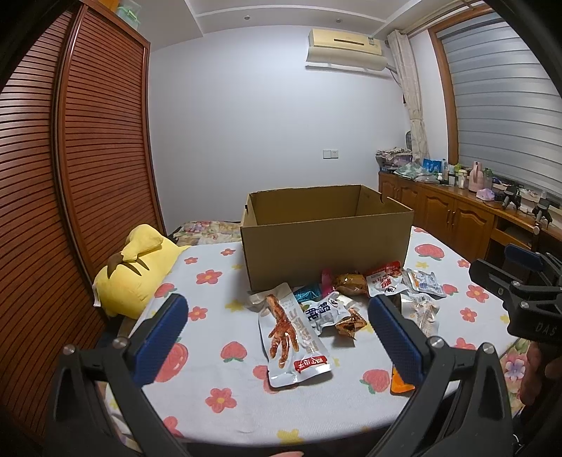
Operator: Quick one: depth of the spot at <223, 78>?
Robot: 171.1 cm.
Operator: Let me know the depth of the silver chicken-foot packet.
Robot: 24.0 cm.
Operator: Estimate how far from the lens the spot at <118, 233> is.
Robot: 78.3 cm.
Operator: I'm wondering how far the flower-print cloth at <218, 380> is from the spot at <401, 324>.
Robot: 22.3 cm.
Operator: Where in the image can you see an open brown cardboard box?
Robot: <327, 243>
